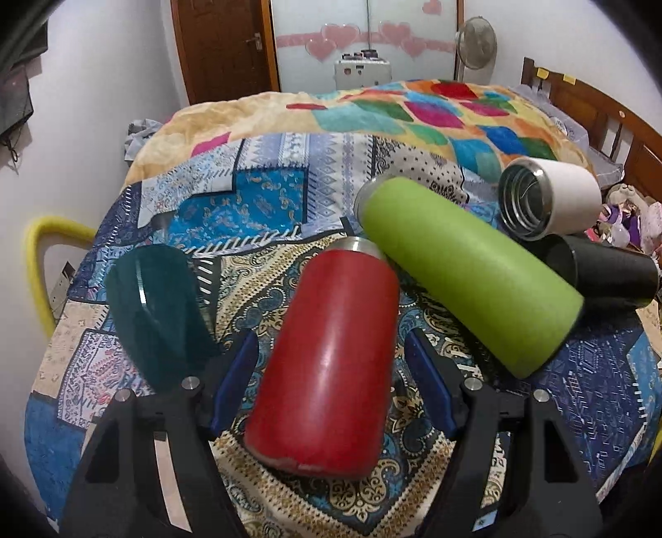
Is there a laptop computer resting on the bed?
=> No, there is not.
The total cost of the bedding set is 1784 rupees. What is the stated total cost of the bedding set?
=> 1784 rupees.
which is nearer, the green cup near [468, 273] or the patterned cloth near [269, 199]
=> the green cup
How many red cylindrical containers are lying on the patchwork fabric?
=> There is one red cylindrical container.
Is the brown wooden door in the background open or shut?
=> The brown wooden door is shut.
